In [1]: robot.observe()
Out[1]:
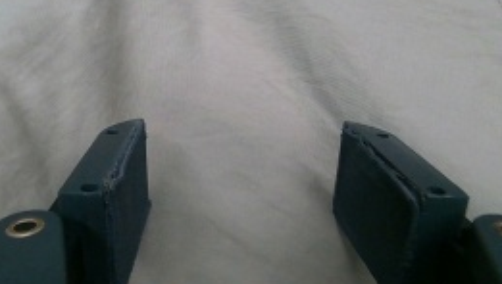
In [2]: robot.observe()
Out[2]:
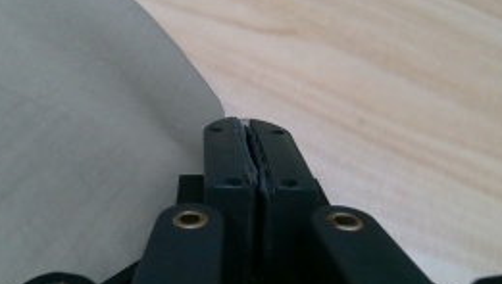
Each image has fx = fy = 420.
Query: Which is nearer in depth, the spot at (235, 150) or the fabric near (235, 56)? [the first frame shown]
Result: The spot at (235, 150)
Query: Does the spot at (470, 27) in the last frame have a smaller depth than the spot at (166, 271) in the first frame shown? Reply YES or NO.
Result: NO
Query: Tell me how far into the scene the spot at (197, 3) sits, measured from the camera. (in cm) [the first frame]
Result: 16.3 cm
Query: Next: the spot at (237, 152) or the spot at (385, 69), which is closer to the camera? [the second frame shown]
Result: The spot at (237, 152)
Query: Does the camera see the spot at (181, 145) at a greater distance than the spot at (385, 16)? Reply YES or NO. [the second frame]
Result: NO
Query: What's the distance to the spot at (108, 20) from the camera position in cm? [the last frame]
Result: 12.4 cm
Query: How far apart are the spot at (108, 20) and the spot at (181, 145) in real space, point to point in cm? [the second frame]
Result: 4.9 cm
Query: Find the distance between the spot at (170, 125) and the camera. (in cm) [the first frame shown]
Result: 13.5 cm
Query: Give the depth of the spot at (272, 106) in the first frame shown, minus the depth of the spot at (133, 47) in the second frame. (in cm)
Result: 2.3 cm
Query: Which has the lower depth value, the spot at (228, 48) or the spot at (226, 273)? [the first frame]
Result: The spot at (226, 273)
